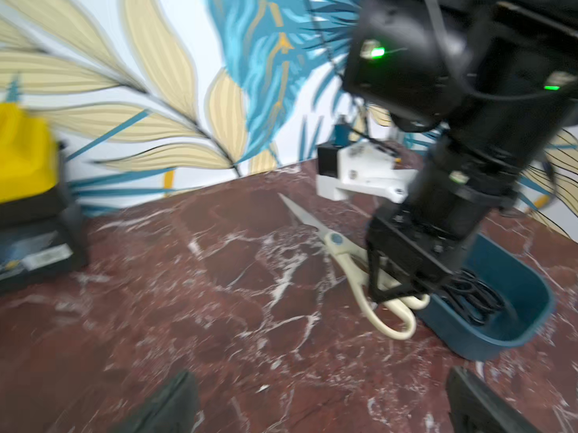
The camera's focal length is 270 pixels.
Projected onto the approach axis, the distance from the fingertips to the scissors comes to 0.175 m.
Measured left/right from the fingertips, the scissors sits 0.027 m to the right.
